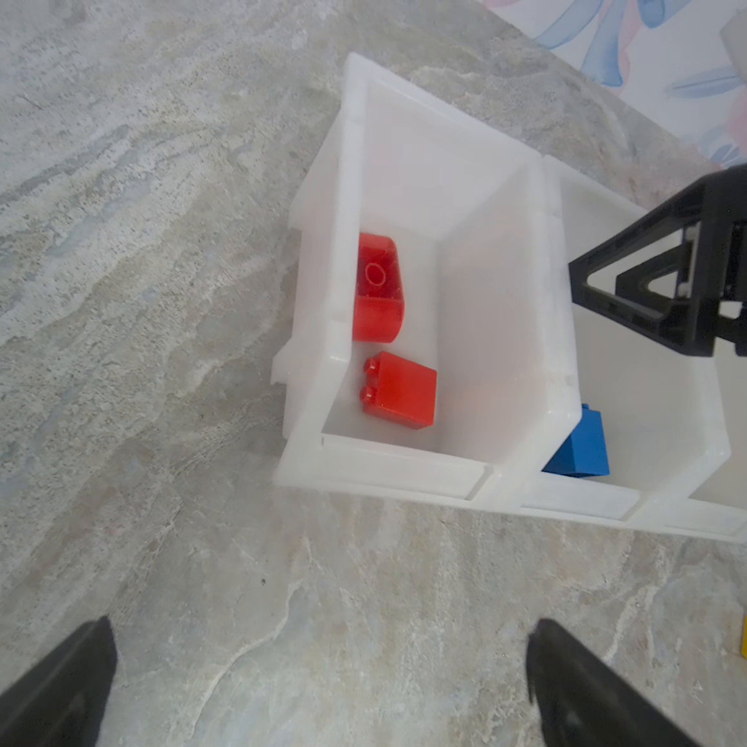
- If this photo were mirrored horizontally, which would appear on the left, the red lego located at (400, 384) or the blue lego located at (580, 459)?
= the blue lego
- To start with the leftmost of the two items in the image, which should the arm pick up, the blue lego located at (580, 459) or the red lego located at (400, 384)?
= the red lego
